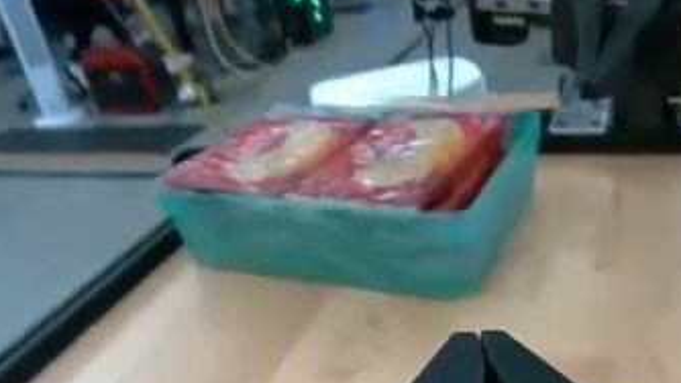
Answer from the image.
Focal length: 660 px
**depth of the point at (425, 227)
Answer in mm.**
Depth: 396 millimeters.

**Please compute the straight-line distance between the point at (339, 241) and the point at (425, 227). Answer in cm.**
Estimated: 6.7 centimeters.

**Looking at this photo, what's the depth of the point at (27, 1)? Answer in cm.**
The camera is 409.7 centimeters from the point at (27, 1).

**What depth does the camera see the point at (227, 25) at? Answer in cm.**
It's roughly 451.7 centimeters from the lens.

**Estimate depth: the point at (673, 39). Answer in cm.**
Around 33.9 centimeters.

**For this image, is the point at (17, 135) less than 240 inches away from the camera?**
yes

